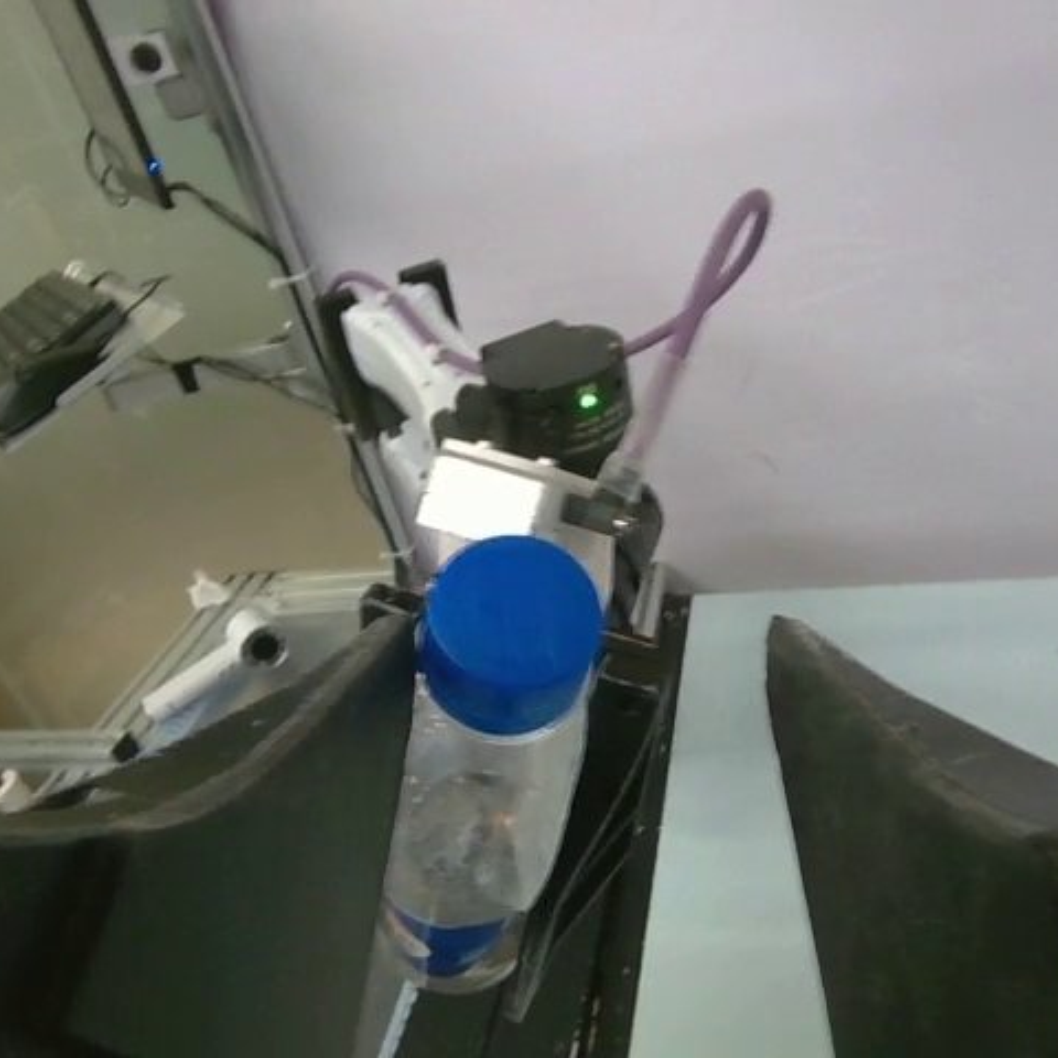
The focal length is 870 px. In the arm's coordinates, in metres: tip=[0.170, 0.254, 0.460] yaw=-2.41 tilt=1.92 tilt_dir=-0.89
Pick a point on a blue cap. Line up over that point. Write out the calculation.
Blue cap: pixel (512, 622)
Going straight down, the gripper lands at: (591, 632)
Error right in the picture: about -0.012 m
Error up in the picture: about -0.004 m
Picture right, in the arm's axes = (cos(yaw), sin(yaw)) = (cos(-2.41), sin(-2.41)) = (-0.744, -0.668)
Picture up, in the arm's axes = (-sin(yaw), cos(yaw)) = (0.668, -0.744)
Move = error right * picture right + error up * picture up = -0.012 * (-0.744, -0.668) + (-0.004) * (0.668, -0.744) = (0.006, 0.011) m
Goal = tip + move = (0.170, 0.254) + (0.006, 0.011) = (0.176, 0.265) m
Distance to move = sqrt(0.006^2 + 0.011^2) = 0.013 m
Already lined up (within 0.02 m)? 0.013 < 0.02, so yes
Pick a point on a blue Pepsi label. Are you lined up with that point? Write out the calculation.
Blue Pepsi label: pixel (439, 948)
Going straight down, the gripper lands at: (591, 632)
Error right in the picture: about -0.054 m
Error up in the picture: about 0.011 m (measured in the arm's xy plane; from this camera angle, the point appears below the landing spot)
Picture right, in the arm's axes = (cos(yaw), sin(yaw)) = (cos(-2.41), sin(-2.41)) = (-0.744, -0.668)
Picture up, in the arm's axes = (-sin(yaw), cos(yaw)) = (0.668, -0.744)
Move = error right * picture right + error up * picture up = -0.054 * (-0.744, -0.668) + 0.011 * (0.668, -0.744) = (0.048, 0.028) m
Goal = tip + move = (0.170, 0.254) + (0.048, 0.028) = (0.218, 0.282) m
Distance to move = sqrt(0.048^2 + 0.028^2) = 0.056 m
Lined up (within 0.02 m)? 0.056 >= 0.02, so no
